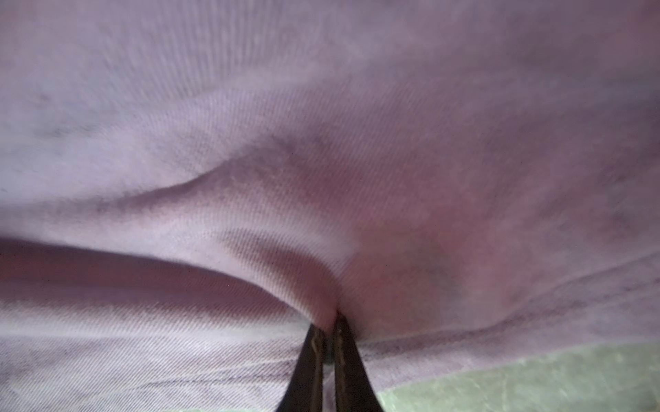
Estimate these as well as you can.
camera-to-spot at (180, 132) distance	0.068 m
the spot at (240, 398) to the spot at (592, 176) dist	0.148 m
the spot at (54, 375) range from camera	0.097 m
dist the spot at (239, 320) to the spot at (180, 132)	0.064 m
